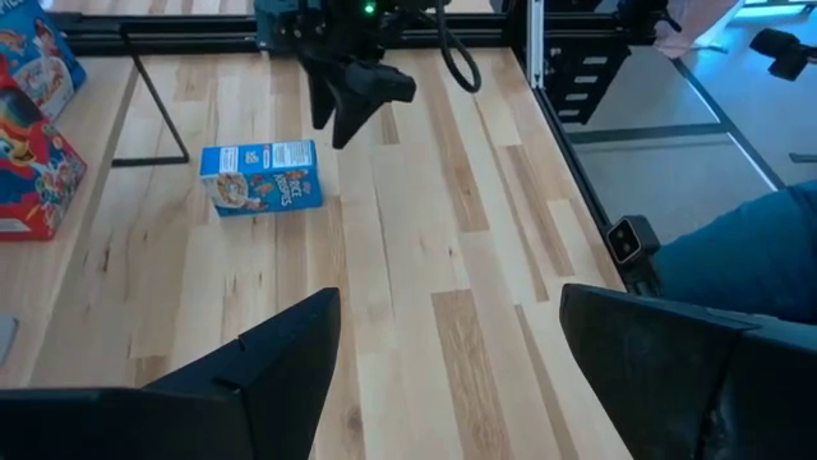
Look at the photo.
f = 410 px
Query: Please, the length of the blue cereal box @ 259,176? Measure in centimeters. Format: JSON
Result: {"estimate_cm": 11.8}
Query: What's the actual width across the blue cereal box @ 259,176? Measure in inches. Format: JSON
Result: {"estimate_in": 3.1}
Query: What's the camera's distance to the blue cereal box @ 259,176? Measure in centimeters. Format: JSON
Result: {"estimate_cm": 44.6}
